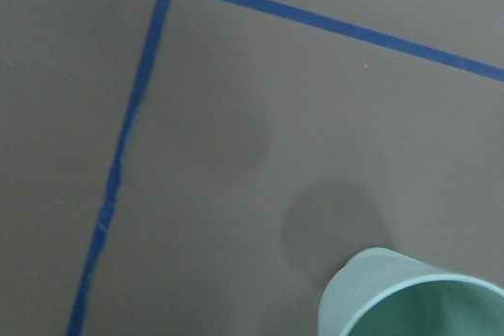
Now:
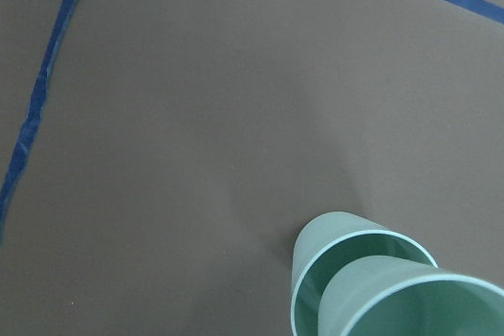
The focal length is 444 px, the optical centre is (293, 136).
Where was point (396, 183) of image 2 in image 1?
[417, 219]
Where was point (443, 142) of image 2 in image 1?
[452, 181]
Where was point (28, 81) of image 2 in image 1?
[103, 171]
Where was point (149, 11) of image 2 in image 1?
[204, 98]
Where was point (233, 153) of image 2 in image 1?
[284, 211]
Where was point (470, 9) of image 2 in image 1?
[466, 70]
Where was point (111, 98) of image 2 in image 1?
[177, 176]
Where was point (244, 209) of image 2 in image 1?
[296, 256]
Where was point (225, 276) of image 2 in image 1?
[285, 314]
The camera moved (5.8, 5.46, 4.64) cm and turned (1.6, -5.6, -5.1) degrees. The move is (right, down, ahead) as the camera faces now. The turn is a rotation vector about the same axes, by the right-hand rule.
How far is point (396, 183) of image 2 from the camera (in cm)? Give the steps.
Match in image 1: (417, 219)
Lens distortion: small
With the camera's turn undone = (417, 219) rotated by (-1.6, 5.6, 5.1) degrees = (457, 248)
Disparity in y = 248 − 183 = 65 px
Pixels from centre = 248 − 136 = 112 px
Depth = (focal length × move down − pixels from centre × move ahead) / disparity = (444 × 5.46 − 112 × 4.64) / 65 = (2424.24 − 519.68) / 65 = 1904.56 / 65 = 29.3 cm
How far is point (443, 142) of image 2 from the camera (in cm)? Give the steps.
Match in image 1: (452, 181)
Lens distortion: small
With the camera's turn undone = (452, 181) rotated by (-1.6, 5.6, 5.1) degrees = (498, 212)
Disparity in y = 212 − 142 = 70 px
Pixels from centre = 212 − 136 = 76 px
Depth = (focal length × move down − pixels from centre × move ahead) / disparity = (444 × 5.46 − 76 × 4.64) / 70 = (2424.24 − 352.64) / 70 = 2071.6 / 70 = 29.6 cm
